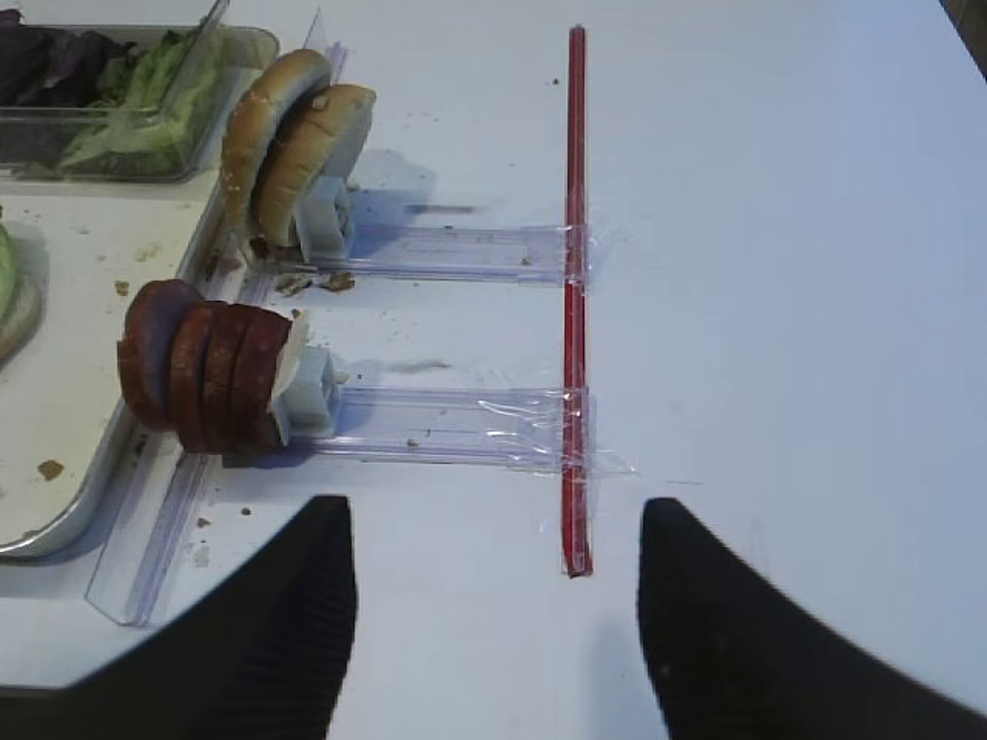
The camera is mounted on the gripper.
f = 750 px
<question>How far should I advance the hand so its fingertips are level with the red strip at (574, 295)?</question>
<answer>27.1 cm</answer>
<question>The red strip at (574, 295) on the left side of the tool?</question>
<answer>no</answer>
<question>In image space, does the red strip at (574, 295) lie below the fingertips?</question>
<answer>no</answer>
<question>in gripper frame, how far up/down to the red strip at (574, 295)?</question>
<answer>4.4 cm down</answer>
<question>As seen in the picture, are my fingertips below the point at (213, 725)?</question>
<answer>no</answer>
